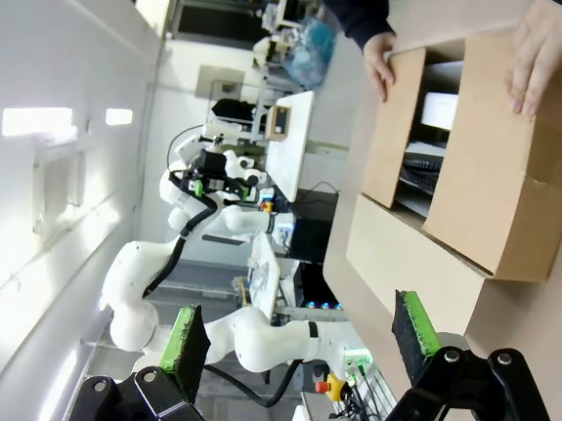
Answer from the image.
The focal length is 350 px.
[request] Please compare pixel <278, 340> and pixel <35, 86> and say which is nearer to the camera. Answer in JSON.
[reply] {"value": "pixel <278, 340>"}
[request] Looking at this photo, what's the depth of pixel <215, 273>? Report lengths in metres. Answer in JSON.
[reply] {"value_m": 6.21}
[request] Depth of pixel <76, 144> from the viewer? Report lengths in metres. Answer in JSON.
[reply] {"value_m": 3.02}
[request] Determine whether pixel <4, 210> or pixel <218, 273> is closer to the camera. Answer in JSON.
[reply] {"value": "pixel <4, 210>"}
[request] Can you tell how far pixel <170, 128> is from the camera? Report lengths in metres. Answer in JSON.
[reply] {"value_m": 6.09}
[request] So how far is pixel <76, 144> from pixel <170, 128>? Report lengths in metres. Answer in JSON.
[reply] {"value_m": 3.18}
